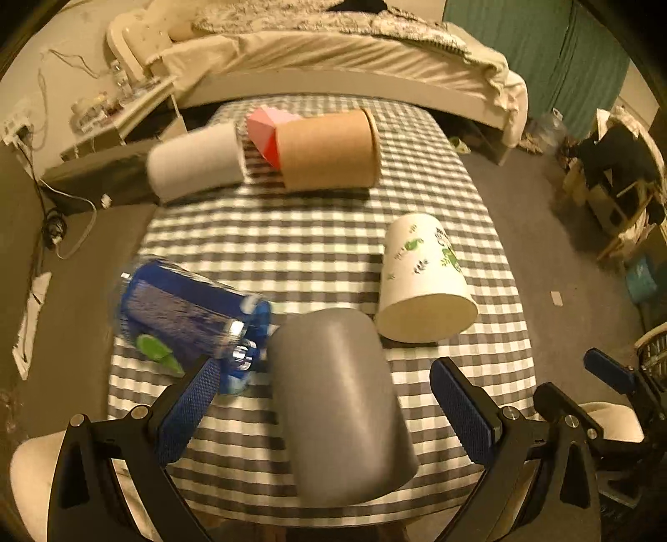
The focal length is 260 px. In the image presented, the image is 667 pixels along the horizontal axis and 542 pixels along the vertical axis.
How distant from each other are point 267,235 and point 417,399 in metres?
0.189

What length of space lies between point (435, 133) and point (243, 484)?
497mm

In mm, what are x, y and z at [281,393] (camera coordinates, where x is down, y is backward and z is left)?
(57, -125, 22)

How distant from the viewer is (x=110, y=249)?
0.459 meters

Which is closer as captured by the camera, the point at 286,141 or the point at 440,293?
the point at 440,293

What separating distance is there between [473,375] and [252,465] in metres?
0.184

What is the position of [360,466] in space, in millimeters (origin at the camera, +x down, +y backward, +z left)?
(80, -92, -16)

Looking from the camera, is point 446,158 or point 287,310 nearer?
point 287,310

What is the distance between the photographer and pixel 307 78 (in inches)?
33.76

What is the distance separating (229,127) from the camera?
20.6cm

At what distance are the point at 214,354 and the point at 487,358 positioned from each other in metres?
0.208

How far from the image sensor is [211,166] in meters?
0.216

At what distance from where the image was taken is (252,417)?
6.30 inches

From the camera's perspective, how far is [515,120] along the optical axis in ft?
2.779

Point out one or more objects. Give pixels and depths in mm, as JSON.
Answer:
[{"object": "checked table", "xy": [292, 249], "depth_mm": 223}, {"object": "grey cup", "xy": [339, 404], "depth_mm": 109}]

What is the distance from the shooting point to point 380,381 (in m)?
0.121

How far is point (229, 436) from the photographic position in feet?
0.497

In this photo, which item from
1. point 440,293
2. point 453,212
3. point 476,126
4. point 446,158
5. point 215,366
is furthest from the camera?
point 476,126
